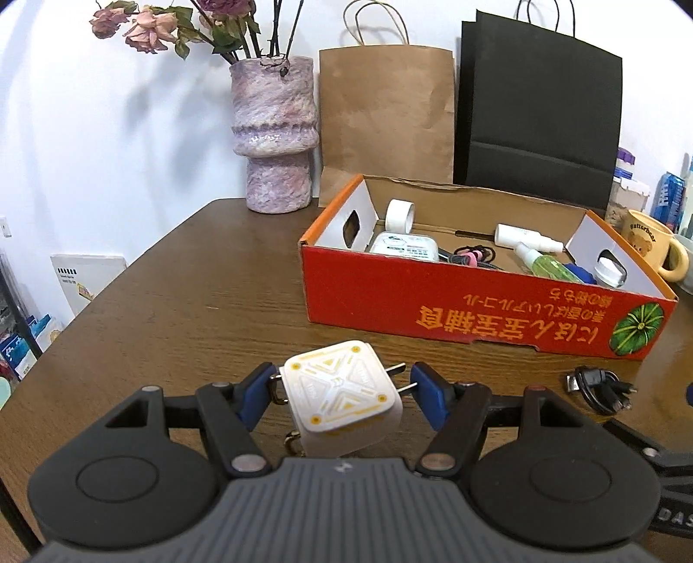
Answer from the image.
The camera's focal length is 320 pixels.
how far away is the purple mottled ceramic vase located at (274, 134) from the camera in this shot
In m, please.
0.406 metres
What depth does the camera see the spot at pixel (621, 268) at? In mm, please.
258 millimetres
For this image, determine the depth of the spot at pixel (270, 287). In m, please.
0.312 metres
